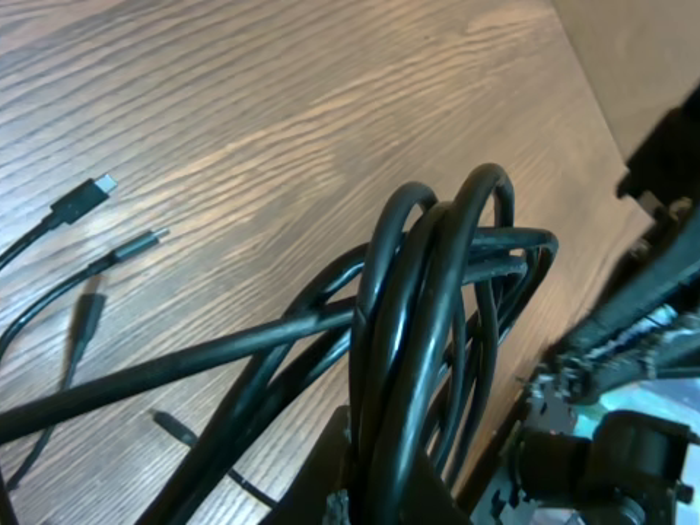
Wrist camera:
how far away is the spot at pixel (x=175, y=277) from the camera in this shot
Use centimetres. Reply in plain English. Seen from the camera, the spot at pixel (x=175, y=277) lies at a depth of 32.3 centimetres.
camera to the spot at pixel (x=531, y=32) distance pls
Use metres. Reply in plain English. The distance between the lens and the spot at pixel (x=531, y=32) is 0.657 metres.
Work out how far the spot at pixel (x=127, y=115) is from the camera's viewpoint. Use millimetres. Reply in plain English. In camera coordinates, the spot at pixel (x=127, y=115) has a depth of 323 millimetres.
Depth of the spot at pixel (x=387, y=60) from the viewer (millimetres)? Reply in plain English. From where the picture was taken, the spot at pixel (x=387, y=60) is about 476 millimetres away.
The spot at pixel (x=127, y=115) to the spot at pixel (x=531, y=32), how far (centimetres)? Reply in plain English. Going straight from the spot at pixel (x=127, y=115) to the spot at pixel (x=531, y=32) covers 57.4 centimetres.
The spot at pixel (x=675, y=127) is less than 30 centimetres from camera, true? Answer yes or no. yes
